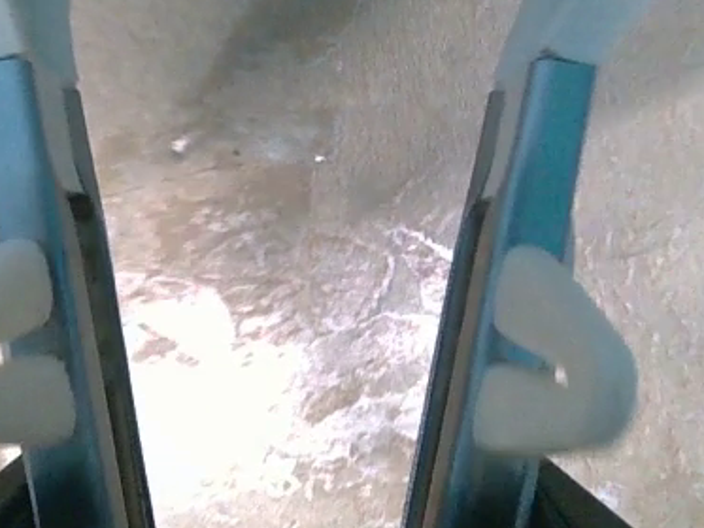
### Can you tell how far the surface at column 435, row 4 is from the camera?
[1] 11.7 cm [2] 19.7 cm
1

### Please tell me the depth of the surface at column 197, row 4 as seen from the camera.
[1] 5.7 cm [2] 23.2 cm [3] 11.5 cm [4] 2.8 cm
3

### quick check: the surface at column 385, row 445 or the surface at column 106, row 404 closer to cam?
[1] the surface at column 385, row 445 [2] the surface at column 106, row 404
2

### If I'm looking through this camera, how far away is the surface at column 306, row 225?
[1] 23.0 cm [2] 13.1 cm
2

### What distance separates the surface at column 476, row 511 from the camera?
[1] 7.2 cm [2] 3.4 cm [3] 0.8 cm [4] 1.6 cm
1

### please estimate depth for the surface at column 623, row 289
[1] 7.8 cm [2] 13.9 cm
2

### What is the distance between the surface at column 476, row 511 and the surface at column 385, row 445, measured point to point?
[1] 3.7 cm [2] 1.8 cm [3] 7.9 cm
3

